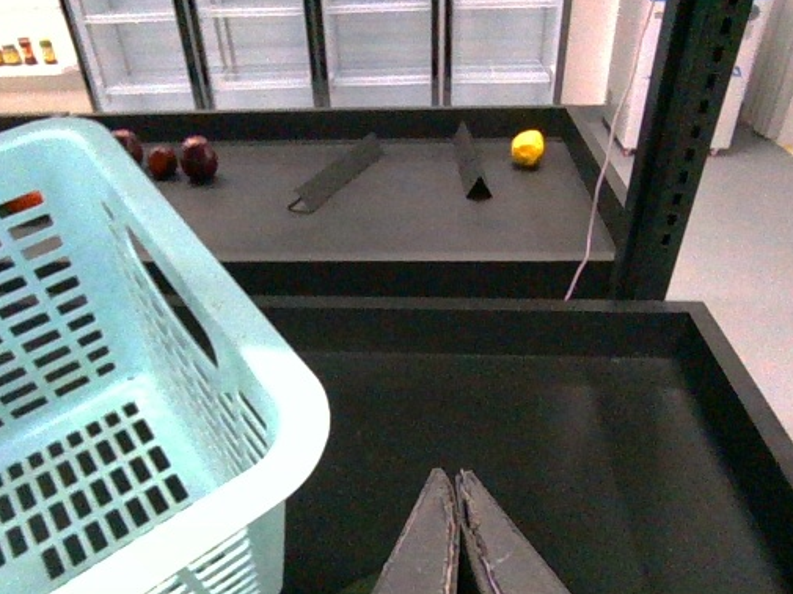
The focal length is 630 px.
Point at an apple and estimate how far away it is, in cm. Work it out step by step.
Position in the image: (200, 161)
Endpoints: (199, 135), (199, 183)
Size in pixels = 183 - 135 = 48 px
True size ≈ 9.2 cm
Depth = focal length * true size / size in pixels = 630 * 9.2 / 48 = 120.8 cm
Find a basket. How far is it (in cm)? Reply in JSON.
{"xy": [102, 467], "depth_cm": 41.1}
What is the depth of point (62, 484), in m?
0.404
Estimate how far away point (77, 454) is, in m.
0.416
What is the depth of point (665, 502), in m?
0.598
